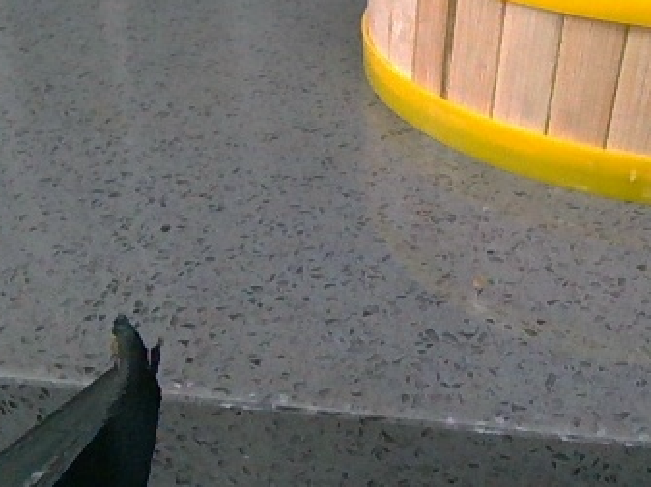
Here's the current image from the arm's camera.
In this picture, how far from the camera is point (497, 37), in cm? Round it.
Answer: I'd say 21 centimeters.
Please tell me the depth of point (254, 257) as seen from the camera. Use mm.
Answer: It's 197 millimeters away.
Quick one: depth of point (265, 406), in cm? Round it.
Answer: Point (265, 406) sits about 16 centimeters away.
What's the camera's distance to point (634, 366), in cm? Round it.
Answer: It's 16 centimeters away.
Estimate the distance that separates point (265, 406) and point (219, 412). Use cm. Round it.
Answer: Best guess: 1 centimeter.
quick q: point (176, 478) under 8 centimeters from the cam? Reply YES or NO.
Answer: NO.
